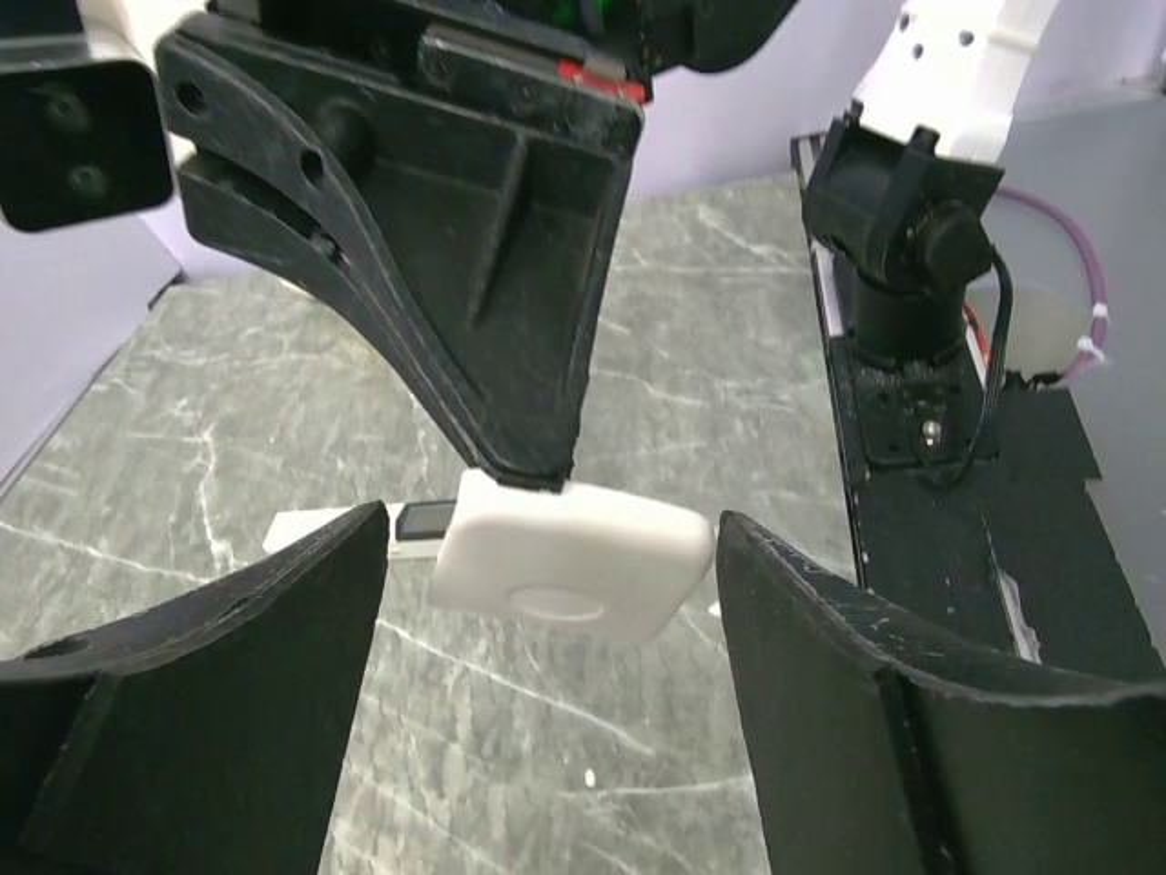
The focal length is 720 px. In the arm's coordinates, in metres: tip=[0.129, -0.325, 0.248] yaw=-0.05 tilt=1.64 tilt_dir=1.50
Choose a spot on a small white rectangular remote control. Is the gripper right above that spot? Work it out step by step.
Small white rectangular remote control: at (571, 556)
Where the gripper would land: (552, 526)
Gap right in the picture ≈ 0.008 m
Gap up in the picture ≈ -0.018 m
Picture right, in the arm's axes = (cos(yaw), sin(yaw)) = (cos(-0.05), sin(-0.05)) = (0.999, -0.050)
Picture up, in the arm's axes = (-sin(yaw), cos(yaw)) = (0.050, 0.999)
Move = gap right · picture right + gap up · picture up = 0.008 · (0.999, -0.050) + (-0.018) · (0.050, 0.999) = (0.007, -0.018) m
New position = tip + move = (0.129, -0.325) + (0.007, -0.018) = (0.136, -0.343) m
Distance to move = √(0.007² + (-0.018)²) = 0.019 m
Lined up (within 0.02 m)? 0.019 < 0.02, so yes
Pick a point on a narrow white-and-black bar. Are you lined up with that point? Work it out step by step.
Narrow white-and-black bar: at (425, 522)
Where the gripper would land: (552, 526)
Gap right in the picture ≈ -0.155 m
Gap up in the picture ≈ 0.177 m
Picture right, in the arm's axes = (cos(yaw), sin(yaw)) = (cos(-0.05), sin(-0.05)) = (0.999, -0.050)
Picture up, in the arm's axes = (-sin(yaw), cos(yaw)) = (0.050, 0.999)
Move = gap right · picture right + gap up · picture up = -0.155 · (0.999, -0.050) + 0.177 · (0.050, 0.999) = (-0.146, 0.185) m
New position = tip + move = (0.129, -0.325) + (-0.146, 0.185) = (-0.017, -0.140) m
Distance to move = √((-0.146)² + 0.185²) = 0.236 m
Lined up (within 0.02 m)? 0.236 ≥ 0.02, so no
